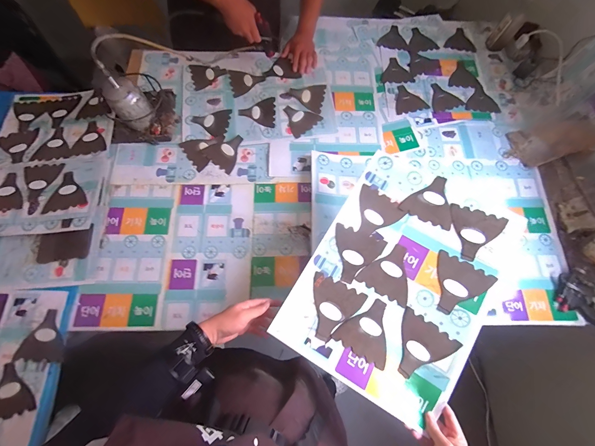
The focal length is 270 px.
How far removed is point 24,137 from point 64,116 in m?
0.13

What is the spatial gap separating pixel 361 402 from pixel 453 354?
2.847 ft

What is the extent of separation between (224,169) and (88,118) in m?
0.49

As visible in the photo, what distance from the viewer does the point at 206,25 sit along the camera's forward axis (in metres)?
0.91

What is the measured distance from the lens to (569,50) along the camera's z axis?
0.90 meters

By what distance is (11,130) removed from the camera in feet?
2.92

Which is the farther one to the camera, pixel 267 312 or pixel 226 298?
pixel 226 298

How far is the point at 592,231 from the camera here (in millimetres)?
740

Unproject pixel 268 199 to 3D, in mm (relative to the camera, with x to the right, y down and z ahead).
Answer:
(-87, -72, 839)

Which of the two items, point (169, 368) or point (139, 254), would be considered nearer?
point (169, 368)

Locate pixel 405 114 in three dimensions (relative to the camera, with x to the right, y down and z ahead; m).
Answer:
(0.367, -0.370, 0.932)

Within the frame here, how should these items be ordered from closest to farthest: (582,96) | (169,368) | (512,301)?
(169,368) < (512,301) < (582,96)

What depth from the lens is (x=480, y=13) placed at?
142.4 cm

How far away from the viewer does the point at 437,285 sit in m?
0.61

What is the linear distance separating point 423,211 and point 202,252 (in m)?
0.60

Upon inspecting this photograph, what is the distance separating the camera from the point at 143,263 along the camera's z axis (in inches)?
30.60

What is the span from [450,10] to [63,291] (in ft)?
6.90

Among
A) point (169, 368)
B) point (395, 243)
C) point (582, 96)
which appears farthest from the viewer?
point (582, 96)

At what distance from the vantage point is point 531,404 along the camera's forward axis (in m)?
1.07

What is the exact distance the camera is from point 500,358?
124.8 centimetres

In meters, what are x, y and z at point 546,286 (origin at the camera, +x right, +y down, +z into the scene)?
(0.672, 0.171, 0.740)

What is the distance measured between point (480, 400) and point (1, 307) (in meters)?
1.82

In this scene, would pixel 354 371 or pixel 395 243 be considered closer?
pixel 354 371
